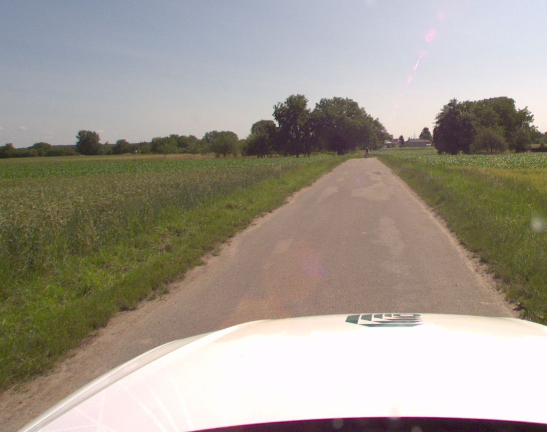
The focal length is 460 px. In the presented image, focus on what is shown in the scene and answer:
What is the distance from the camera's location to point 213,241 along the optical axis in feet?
26.5

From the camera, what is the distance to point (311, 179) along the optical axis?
2019 centimetres

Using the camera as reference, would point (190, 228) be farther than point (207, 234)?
Yes

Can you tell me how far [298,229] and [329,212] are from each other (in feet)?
6.14

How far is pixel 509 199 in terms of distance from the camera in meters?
8.99

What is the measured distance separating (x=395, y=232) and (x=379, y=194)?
576cm

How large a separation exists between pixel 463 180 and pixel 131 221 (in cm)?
872

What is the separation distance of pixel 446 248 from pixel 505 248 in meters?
0.95

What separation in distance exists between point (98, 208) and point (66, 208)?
59 centimetres

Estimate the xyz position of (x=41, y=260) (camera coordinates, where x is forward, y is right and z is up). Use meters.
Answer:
(6.74, -2.80, -0.48)

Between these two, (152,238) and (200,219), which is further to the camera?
(200,219)

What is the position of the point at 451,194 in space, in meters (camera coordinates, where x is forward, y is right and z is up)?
(10.11, 4.15, 0.43)

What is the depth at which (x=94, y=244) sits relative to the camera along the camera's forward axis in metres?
8.02

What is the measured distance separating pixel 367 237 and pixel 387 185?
9648 millimetres

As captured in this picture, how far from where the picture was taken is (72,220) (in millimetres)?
8792

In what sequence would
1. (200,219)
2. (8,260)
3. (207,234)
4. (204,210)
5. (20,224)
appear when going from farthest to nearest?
1. (204,210)
2. (200,219)
3. (207,234)
4. (20,224)
5. (8,260)

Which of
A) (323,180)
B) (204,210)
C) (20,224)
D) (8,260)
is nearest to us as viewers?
(8,260)

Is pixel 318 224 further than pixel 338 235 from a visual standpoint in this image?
Yes

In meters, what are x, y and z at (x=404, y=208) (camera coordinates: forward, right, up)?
(10.47, 3.10, 0.14)

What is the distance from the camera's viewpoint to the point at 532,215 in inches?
276

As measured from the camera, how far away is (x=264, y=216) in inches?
420

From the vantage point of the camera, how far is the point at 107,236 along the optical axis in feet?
27.9

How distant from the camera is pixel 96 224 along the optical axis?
26.8 feet
